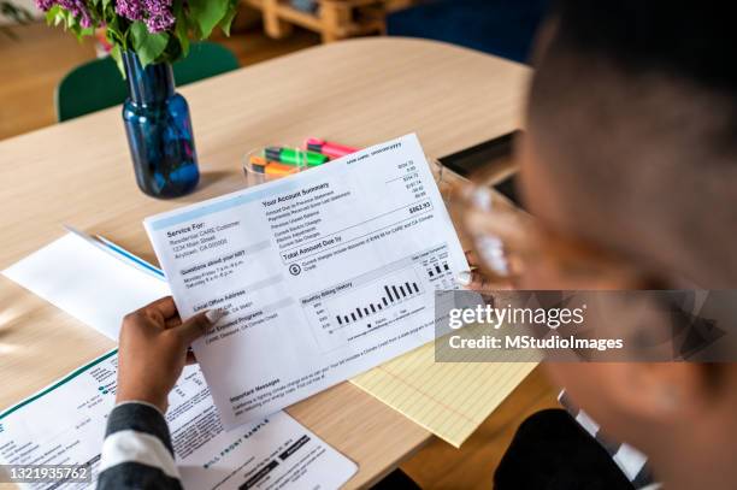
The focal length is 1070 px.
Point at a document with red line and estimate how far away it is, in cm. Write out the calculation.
Pixel: (311, 275)
Edges: (193, 347), (443, 205)
Span in the image = sqrt((443 - 193)**2 + (347 - 205)**2) = 288 px
Physical span ~ 26.3 cm
Depth = focal length * physical span / span in the image = 1070 * 26.3 / 288 = 97.7 cm
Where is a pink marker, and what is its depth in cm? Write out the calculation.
Pixel: (329, 148)
Edges: (305, 142), (357, 151)
Span in the image = sqrt((357 - 305)**2 + (151 - 142)**2) = 53 px
Physical span ~ 6.1 cm
Depth = focal length * physical span / span in the image = 1070 * 6.1 / 53 = 123.2 cm
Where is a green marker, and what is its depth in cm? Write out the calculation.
Pixel: (295, 157)
Edges: (264, 152), (328, 160)
Span in the image = sqrt((328 - 264)**2 + (160 - 152)**2) = 64 px
Physical span ~ 7.2 cm
Depth = focal length * physical span / span in the image = 1070 * 7.2 / 64 = 120.4 cm
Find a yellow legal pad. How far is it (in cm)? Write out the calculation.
Pixel: (443, 390)
Edges: (352, 381), (508, 393)
Span in the image = sqrt((508 - 352)**2 + (393 - 381)**2) = 156 px
Physical span ~ 14.2 cm
Depth = focal length * physical span / span in the image = 1070 * 14.2 / 156 = 97.4 cm
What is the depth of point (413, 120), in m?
1.35
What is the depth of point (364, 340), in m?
0.99
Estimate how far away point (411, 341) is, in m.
1.00
